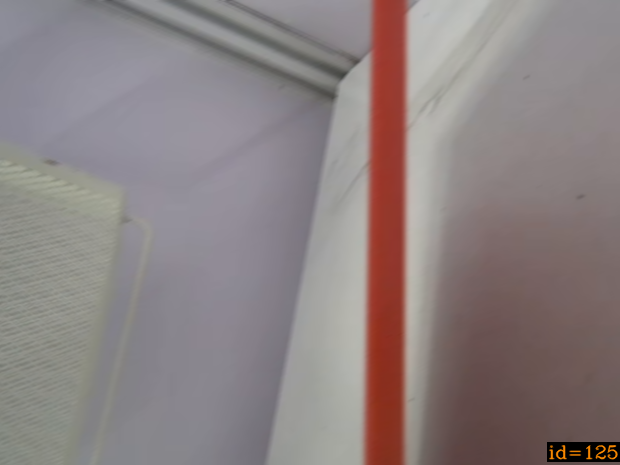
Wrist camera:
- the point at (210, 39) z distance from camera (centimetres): 44
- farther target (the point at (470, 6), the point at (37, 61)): point at (37, 61)
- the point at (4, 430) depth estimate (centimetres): 26
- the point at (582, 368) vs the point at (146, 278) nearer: point at (582, 368)
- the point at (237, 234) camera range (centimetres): 45
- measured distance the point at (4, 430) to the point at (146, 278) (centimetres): 17
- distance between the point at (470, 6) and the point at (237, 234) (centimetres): 26
